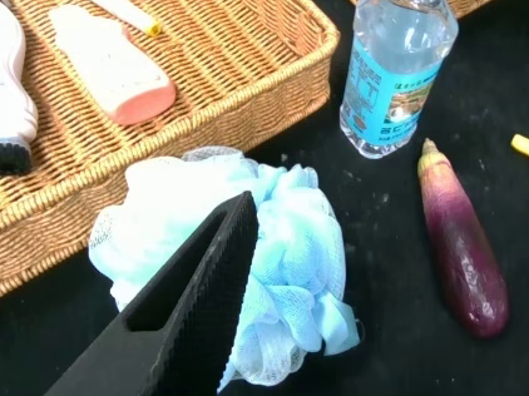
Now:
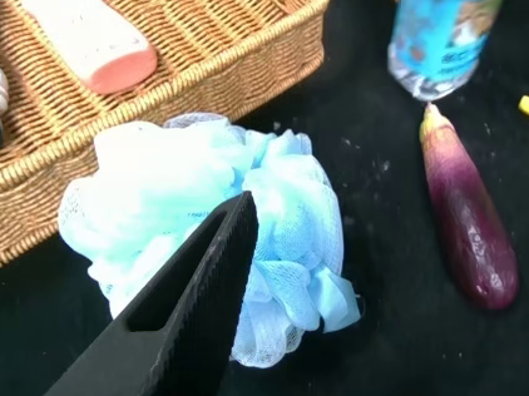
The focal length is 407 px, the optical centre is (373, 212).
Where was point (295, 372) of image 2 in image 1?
[297, 393]
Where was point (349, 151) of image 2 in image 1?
[351, 183]
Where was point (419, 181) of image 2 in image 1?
[416, 213]
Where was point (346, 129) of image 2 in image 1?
[349, 163]
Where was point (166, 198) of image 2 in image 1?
[188, 226]
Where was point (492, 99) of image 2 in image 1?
[486, 137]
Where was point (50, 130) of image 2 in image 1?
[73, 158]
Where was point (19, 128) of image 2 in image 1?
[45, 155]
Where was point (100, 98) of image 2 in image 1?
[121, 128]
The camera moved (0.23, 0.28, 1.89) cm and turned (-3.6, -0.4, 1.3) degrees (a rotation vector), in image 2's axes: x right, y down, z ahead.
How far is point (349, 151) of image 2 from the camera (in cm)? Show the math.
Same point in image 1: (351, 183)
Lens distortion: small
Without the rotation = (351, 183) rotated by (3.6, 0.4, -1.3) degrees = (353, 158)
Disparity in y = 158 − 151 = 7 px, too small to triangulate
Depth by eye ≈ 31.7 cm
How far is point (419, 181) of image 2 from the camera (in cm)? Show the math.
Same point in image 1: (416, 213)
Lens distortion: small
Without the rotation = (416, 213) rotated by (3.6, 0.4, -1.3) degrees = (419, 186)
Disparity in y = 186 − 181 = 5 px, too small to triangulate
Depth by eye ≈ 31.7 cm
